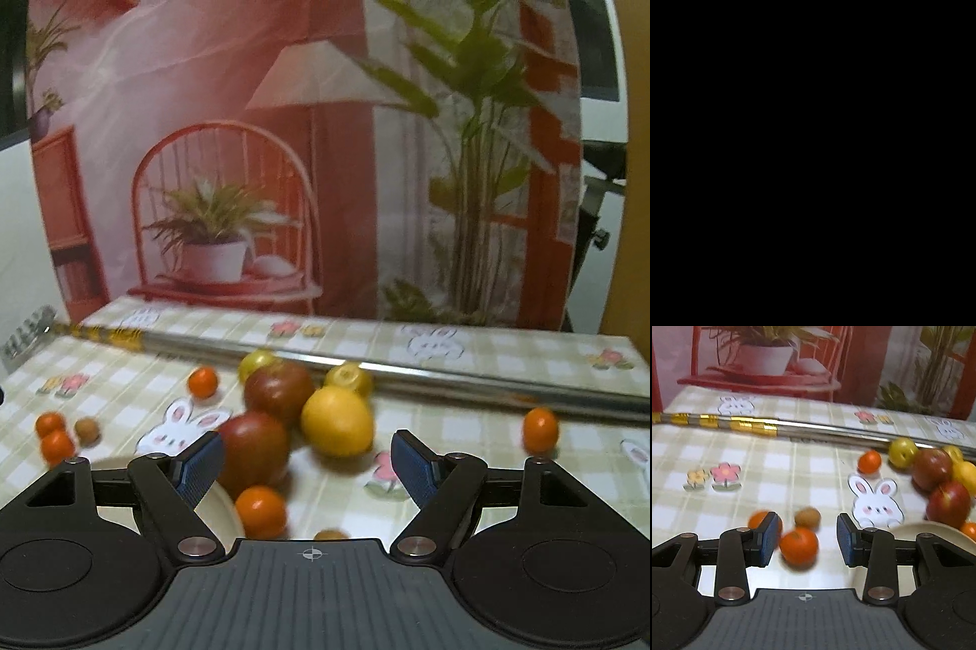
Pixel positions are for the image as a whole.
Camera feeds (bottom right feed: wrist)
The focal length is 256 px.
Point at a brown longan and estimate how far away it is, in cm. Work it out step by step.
Location: (808, 517)
Endpoints: (794, 514), (820, 521)
Size in the image = sqrt((820 - 794)^2 + (521 - 514)^2) = 27 px
Actual size: about 3.0 cm
Depth = focal length * actual size / size in the image = 256 * 3.0 / 27 = 28.4 cm
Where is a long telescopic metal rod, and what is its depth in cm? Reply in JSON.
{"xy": [777, 427], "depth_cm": 40.4}
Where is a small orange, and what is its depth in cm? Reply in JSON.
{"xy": [799, 548], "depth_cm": 23.9}
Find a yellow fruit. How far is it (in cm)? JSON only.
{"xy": [969, 476], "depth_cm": 32.1}
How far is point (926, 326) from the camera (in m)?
0.593
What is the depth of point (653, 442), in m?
0.372
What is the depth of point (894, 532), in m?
0.264
